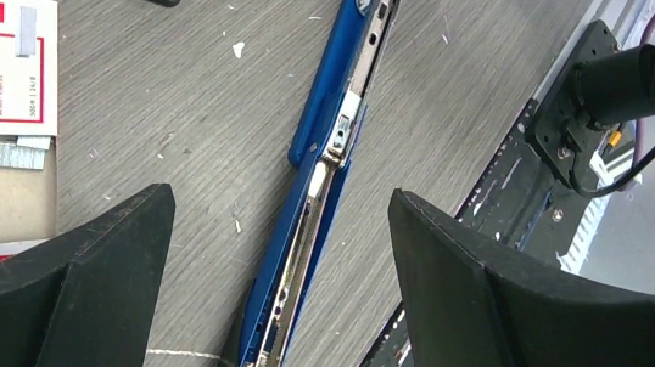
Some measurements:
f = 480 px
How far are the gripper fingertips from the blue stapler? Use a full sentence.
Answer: The straight-line distance between the gripper tips and the blue stapler is 14.0 cm.
